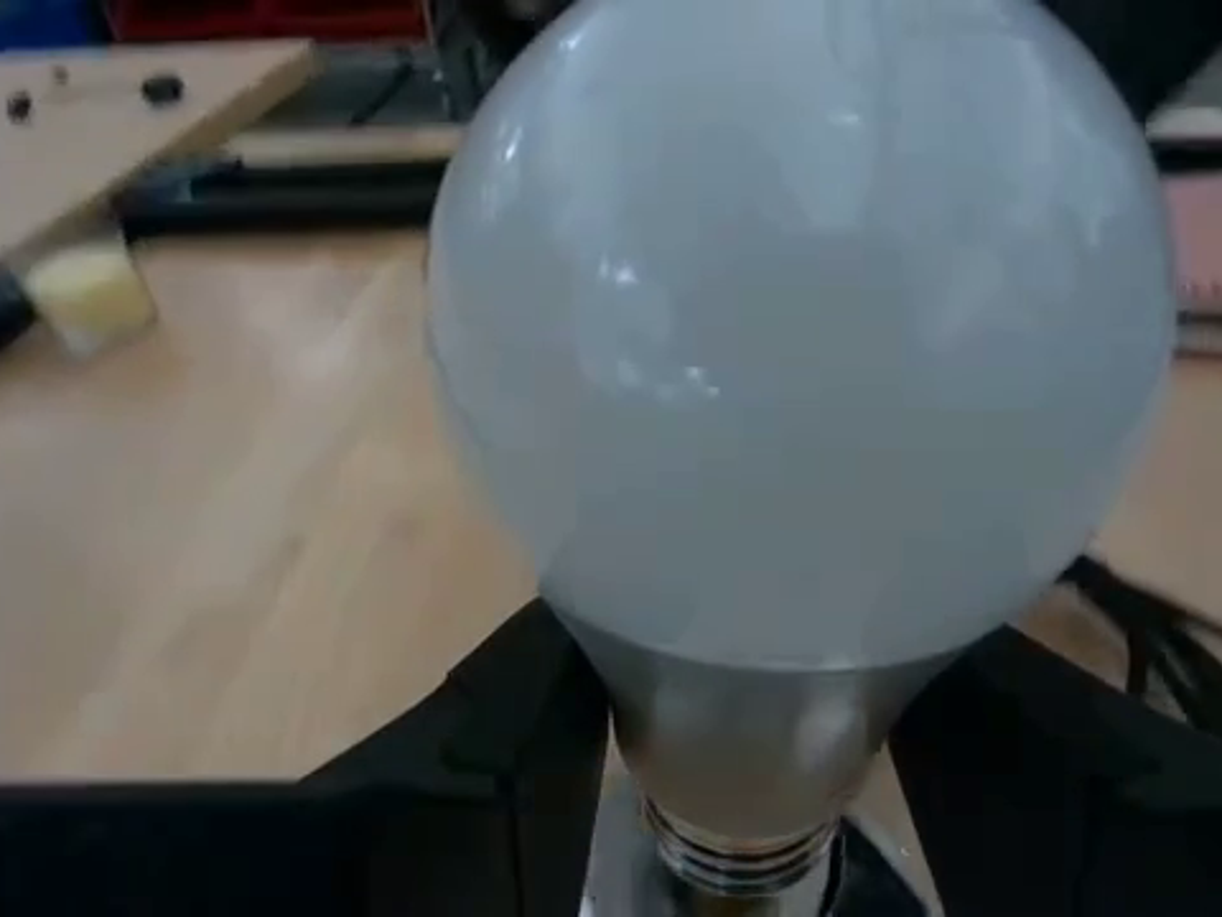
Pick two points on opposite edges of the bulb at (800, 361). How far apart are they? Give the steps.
Real size ~ 5.3 cm
Endpoints: (505, 519), (1154, 173)
Size in pixels = sqrt((1154 - 505)**2 + (519 - 173)**2) = 735 px
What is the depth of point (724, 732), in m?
0.07
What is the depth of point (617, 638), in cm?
6.4
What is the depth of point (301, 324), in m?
0.40
